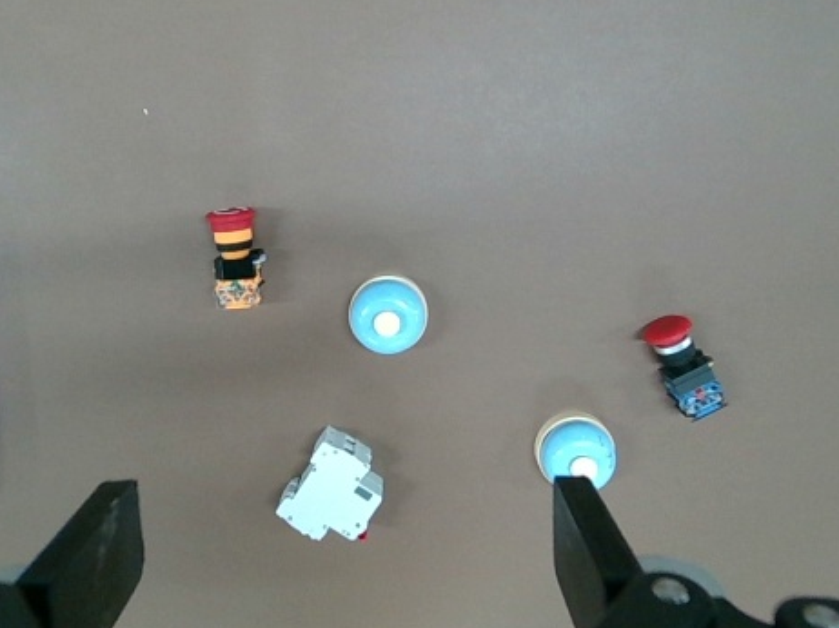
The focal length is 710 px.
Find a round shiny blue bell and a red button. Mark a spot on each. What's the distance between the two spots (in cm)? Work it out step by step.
Round shiny blue bell: at (385, 309), depth ≈ 54.7 cm
Red button: at (669, 331), depth ≈ 54.9 cm
Offset in the image plane ≈ 22.3 cm
Depth offset = 54.9 - 54.7 = 0.2 cm
Straight-line distance = √(offset in the image plane² + depth offset²) = √(22.3² + 0.2²) = 22.3 cm
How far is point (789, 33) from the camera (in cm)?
54.3
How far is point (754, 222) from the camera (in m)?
0.562
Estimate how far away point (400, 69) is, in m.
0.555
